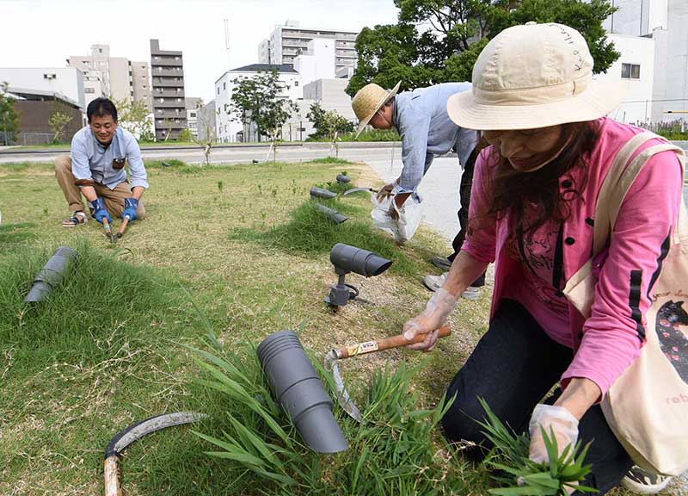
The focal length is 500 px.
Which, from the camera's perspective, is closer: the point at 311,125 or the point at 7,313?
the point at 7,313

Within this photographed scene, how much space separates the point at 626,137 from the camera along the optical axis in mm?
1380

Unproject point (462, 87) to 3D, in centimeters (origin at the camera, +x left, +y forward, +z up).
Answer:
(-80, 338, 109)

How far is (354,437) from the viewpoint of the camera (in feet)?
4.65

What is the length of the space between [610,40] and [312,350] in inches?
1345

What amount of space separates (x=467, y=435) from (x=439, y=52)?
100 feet

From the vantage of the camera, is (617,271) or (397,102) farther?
(397,102)

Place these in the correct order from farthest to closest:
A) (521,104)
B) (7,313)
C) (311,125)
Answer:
1. (311,125)
2. (7,313)
3. (521,104)

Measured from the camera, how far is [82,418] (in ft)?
5.75

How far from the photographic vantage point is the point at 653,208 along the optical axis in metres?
1.25

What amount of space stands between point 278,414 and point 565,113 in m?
1.09

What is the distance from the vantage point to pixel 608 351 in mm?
1227

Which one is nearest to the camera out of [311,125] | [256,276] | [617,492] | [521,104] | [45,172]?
[521,104]

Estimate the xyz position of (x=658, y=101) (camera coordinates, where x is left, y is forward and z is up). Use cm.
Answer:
(-1992, 3155, 929)

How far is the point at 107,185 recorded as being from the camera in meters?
5.01

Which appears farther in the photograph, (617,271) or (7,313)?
(7,313)

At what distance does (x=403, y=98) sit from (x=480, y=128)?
217 cm

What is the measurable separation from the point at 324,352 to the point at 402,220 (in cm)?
168

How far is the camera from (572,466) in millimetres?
973

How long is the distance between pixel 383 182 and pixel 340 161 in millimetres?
4093

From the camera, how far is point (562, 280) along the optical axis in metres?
1.57

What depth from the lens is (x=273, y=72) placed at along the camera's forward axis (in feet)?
139

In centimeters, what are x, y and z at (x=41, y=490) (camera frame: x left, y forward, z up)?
(90, 148, -72)
